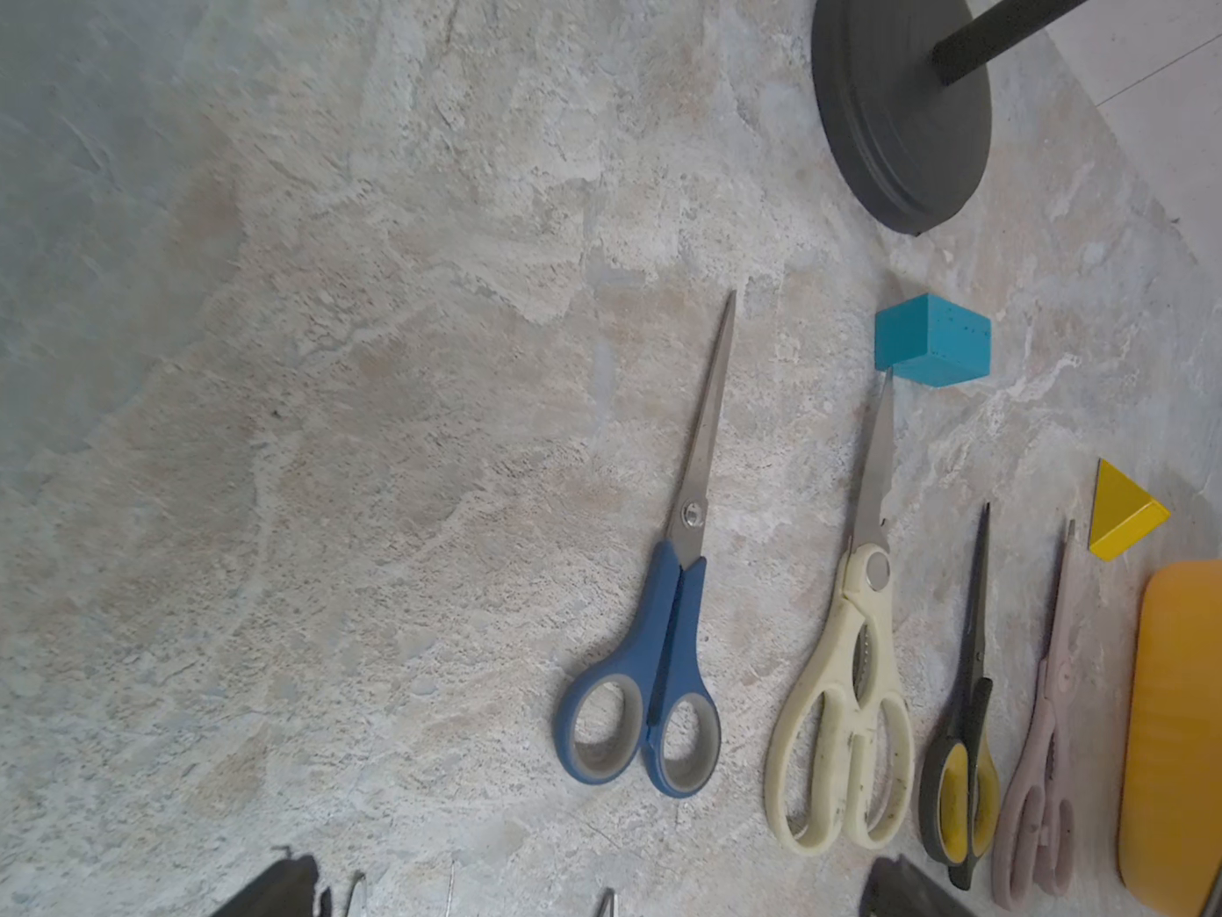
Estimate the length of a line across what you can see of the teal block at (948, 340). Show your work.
Physical size ≈ 5.4 cm
Opposite edges: (874, 339), (990, 342)
Size in pixels = √((990 − 874)² + (342 − 339)²) = 116 px
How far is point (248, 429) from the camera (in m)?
0.14
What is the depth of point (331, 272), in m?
0.15
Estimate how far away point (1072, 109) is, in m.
0.36
